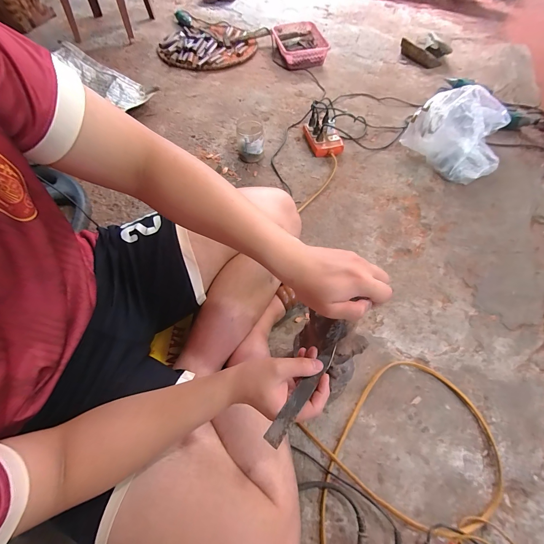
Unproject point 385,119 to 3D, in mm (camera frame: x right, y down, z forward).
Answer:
(447, -603, 1088)

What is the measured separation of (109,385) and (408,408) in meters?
0.562

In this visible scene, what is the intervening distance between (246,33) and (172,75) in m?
0.477

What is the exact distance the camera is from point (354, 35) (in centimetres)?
140.2

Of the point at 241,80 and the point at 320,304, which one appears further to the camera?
the point at 241,80

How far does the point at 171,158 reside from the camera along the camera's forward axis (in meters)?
0.319

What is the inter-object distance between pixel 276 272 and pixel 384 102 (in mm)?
1178

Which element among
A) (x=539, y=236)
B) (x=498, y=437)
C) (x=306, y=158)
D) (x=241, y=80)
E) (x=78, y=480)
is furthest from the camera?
(x=241, y=80)

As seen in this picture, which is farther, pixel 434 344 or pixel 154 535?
pixel 434 344

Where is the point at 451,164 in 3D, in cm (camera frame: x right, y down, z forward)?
(57.5, -34.4, 88.4)

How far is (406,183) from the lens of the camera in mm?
907

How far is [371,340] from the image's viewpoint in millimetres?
655

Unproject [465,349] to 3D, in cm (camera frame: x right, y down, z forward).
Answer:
(43.9, 17.5, 62.4)

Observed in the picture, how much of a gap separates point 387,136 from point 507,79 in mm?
569

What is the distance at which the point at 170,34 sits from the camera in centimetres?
136.3

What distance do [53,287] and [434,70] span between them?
162.8 cm

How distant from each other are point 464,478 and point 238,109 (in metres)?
1.292

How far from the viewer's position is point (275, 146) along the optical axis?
1009 mm

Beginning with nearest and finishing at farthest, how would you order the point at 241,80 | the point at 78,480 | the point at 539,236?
the point at 78,480 < the point at 539,236 < the point at 241,80

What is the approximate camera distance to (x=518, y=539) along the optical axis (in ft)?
1.493

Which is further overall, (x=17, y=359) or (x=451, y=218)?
(x=451, y=218)

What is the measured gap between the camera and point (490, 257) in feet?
2.417

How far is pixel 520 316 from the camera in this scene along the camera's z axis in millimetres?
648
